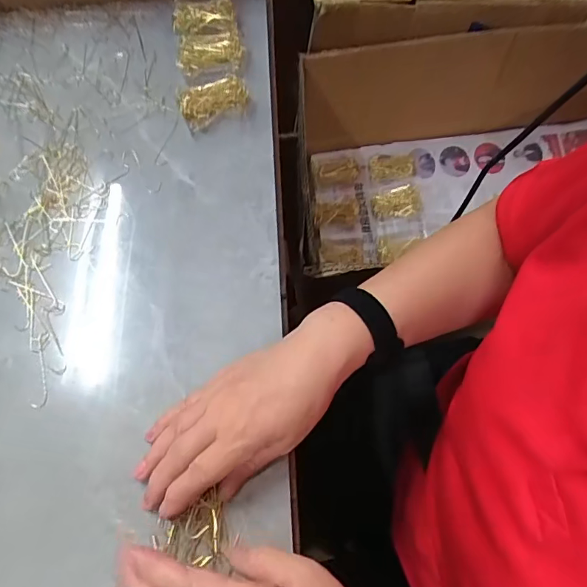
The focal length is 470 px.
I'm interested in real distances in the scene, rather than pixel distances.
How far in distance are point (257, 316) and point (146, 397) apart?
0.110 meters

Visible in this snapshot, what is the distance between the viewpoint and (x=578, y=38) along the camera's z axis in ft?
2.056

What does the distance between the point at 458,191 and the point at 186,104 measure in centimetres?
46.8

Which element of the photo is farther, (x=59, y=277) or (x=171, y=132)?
(x=171, y=132)

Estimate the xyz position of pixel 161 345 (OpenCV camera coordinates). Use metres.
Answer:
(-0.110, 0.043, 0.388)

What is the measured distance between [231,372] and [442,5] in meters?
0.628

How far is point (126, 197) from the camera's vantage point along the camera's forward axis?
450mm

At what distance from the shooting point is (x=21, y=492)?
0.342 meters

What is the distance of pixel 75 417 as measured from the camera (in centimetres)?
36.2

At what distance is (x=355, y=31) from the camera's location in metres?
0.736

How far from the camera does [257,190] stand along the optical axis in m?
0.453

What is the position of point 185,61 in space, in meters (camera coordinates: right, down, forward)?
(-0.119, -0.254, 0.510)

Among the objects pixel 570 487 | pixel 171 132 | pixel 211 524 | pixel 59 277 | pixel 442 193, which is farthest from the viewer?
pixel 442 193

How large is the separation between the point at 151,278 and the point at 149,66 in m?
0.278

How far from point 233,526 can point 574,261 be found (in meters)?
0.274

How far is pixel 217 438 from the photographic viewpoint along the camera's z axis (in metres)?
0.309

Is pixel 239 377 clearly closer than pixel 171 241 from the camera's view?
Yes

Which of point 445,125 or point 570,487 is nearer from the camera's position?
point 570,487

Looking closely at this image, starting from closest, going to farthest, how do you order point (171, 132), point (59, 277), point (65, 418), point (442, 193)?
point (65, 418) < point (59, 277) < point (171, 132) < point (442, 193)

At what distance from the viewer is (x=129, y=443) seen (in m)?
0.353

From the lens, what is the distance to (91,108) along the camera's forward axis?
1.669 feet

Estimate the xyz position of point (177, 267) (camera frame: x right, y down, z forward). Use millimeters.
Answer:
(-104, -23, 418)

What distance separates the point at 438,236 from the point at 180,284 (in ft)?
0.736
